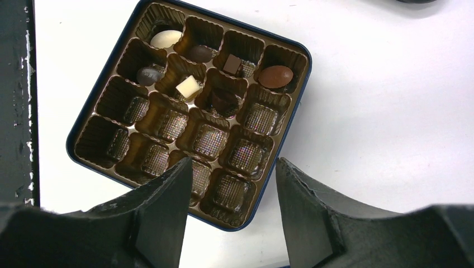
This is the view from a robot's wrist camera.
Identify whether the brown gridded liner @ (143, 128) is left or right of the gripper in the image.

left

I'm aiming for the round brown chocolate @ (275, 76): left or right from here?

right

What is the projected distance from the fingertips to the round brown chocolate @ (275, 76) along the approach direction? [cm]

approx. 12.9 centimeters

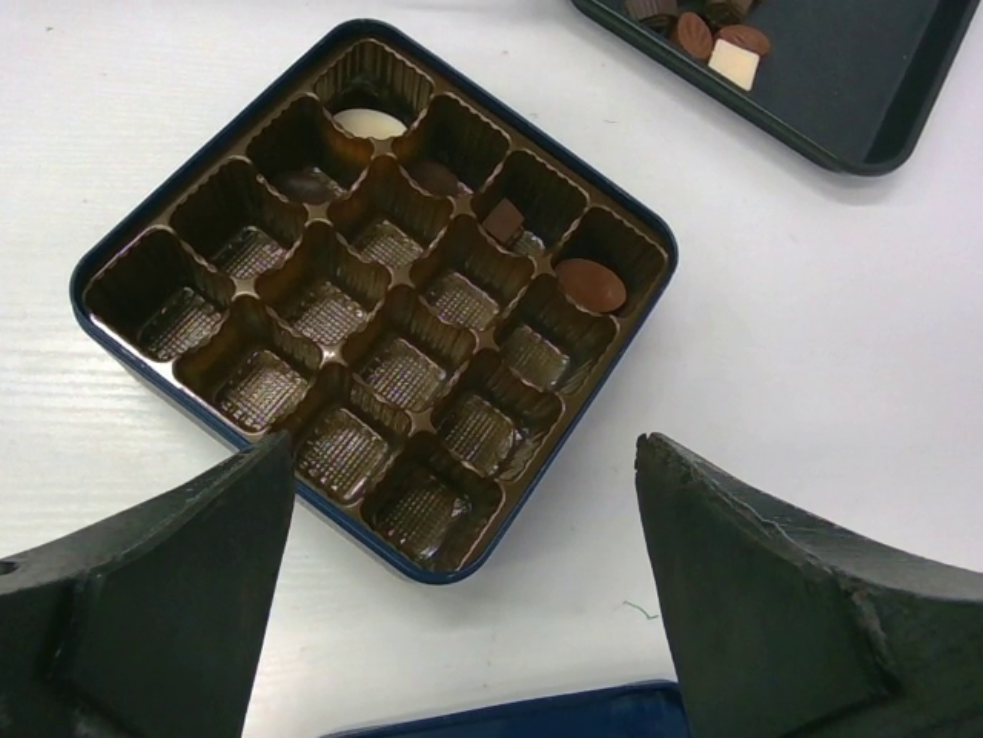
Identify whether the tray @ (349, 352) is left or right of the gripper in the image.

left

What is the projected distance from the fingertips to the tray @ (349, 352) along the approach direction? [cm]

approx. 9.6 centimeters

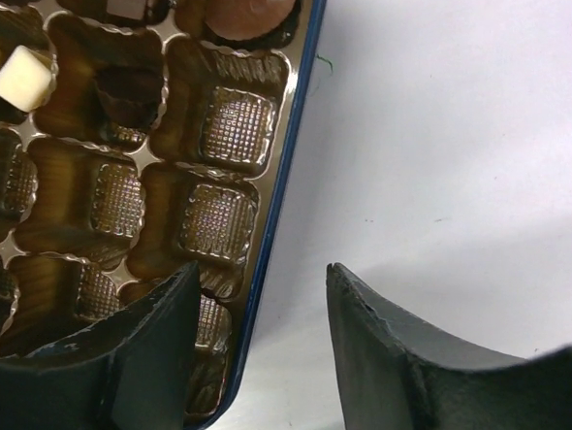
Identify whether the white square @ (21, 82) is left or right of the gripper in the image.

left

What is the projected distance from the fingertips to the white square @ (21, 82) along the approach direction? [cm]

approx. 5.9 centimeters

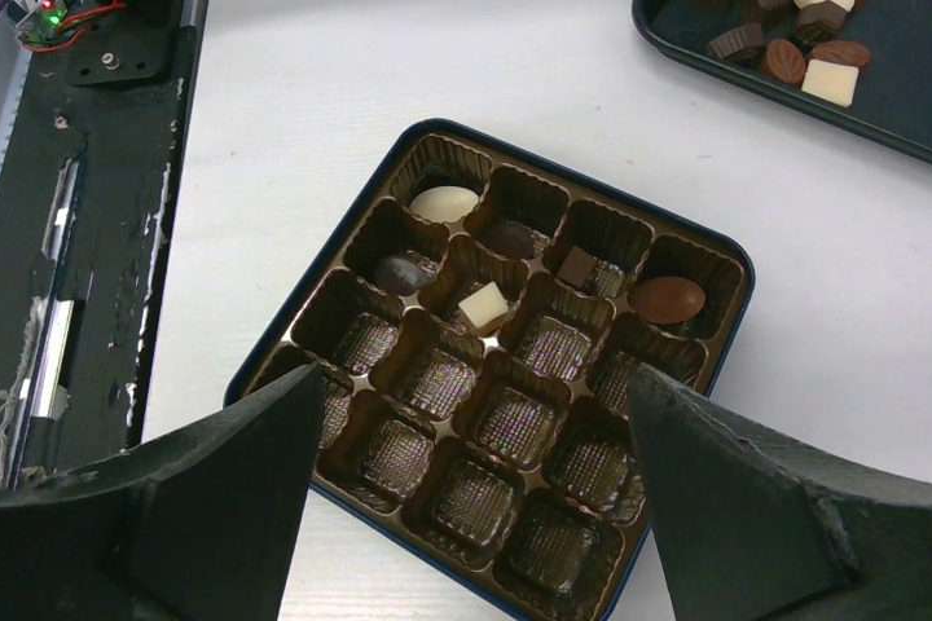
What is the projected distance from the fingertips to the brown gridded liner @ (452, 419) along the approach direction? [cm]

approx. 3.5 centimeters

